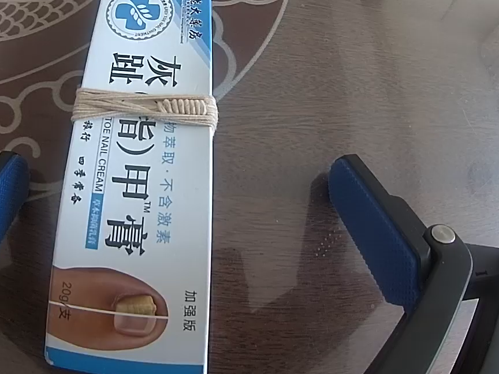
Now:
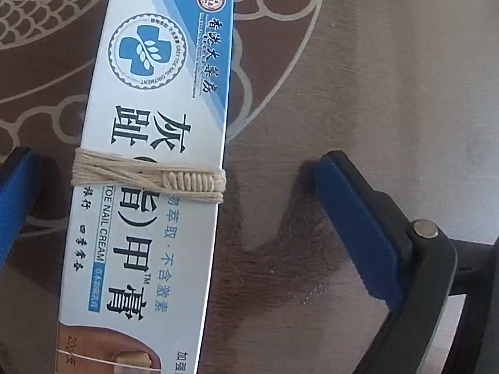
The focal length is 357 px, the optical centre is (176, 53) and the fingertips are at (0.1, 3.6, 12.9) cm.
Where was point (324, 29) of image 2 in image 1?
[294, 9]
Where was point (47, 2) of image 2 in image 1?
[48, 1]
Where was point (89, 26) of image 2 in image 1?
[86, 18]
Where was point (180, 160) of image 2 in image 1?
[173, 91]
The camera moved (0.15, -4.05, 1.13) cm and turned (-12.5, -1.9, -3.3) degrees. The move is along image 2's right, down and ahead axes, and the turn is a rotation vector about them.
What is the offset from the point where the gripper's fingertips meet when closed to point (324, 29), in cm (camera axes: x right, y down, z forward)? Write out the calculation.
Same point in image 1: (294, 9)
Lens distortion: small
Corrected for the turn = (294, 9) rotated by (12.5, 1.9, 3.3) degrees = (319, -67)
Parallax in y = -67 − 29 = -96 px
Pixels from centre = -67 − 53 = -120 px
Depth = (focal length × move down − pixels from centre × move ahead) / parallax = (357 × (-4.05) − (-120) × 1.13) / (-96) = (-1445.85 − (-135.6)) / (-96) = -1310.25 / (-96) = 13.6 cm
Right of the camera ≈ 6.0 cm
Down from the camera ≈ -1.0 cm
Offset = (right, down, depth) − fingertips = (6.0, -1.0, 13.6) − (0.1, 3.6, 12.9) = (5.9, -4.6, 0.7) cm
Would closing now pinch that exact spot? no
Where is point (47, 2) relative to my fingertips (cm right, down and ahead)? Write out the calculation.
Same point in image 1: (48, 1)
Lens distortion: small
Corrected for the turn = (48, 1) rotated by (12.5, 1.9, 3.3) degrees = (60, -89)
Parallax in y = -89 − 2 = -91 px
Pixels from centre = -89 − 53 = -142 px
Depth = (focal length × move down − pixels from centre × move ahead) / parallax = (357 × (-4.05) − (-142) × 1.13) / (-91) = (-1445.85 − (-160.46)) / (-91) = -1285.39 / (-91) = 14.1 cm
Right of the camera ≈ -5.4 cm
Down from the camera ≈ -2.2 cm
Offset = (right, down, depth) − fingertips = (-5.4, -2.2, 14.1) − (0.1, 3.6, 12.9) = (-5.5, -5.8, 1.2) cm
Would closing now pinch that exact spot? no
